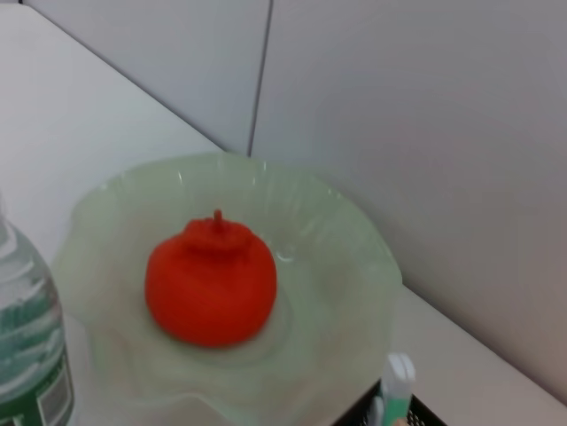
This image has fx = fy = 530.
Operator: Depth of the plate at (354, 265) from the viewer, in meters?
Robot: Its depth is about 0.380 m.
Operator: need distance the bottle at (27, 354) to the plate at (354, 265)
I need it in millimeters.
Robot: Roughly 222 mm in a straight line.
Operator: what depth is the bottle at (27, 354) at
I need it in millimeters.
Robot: It's about 219 mm away.
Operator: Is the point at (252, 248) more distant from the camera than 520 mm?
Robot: no
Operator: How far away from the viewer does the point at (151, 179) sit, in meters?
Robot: Around 0.394 m.
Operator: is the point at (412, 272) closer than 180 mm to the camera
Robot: no
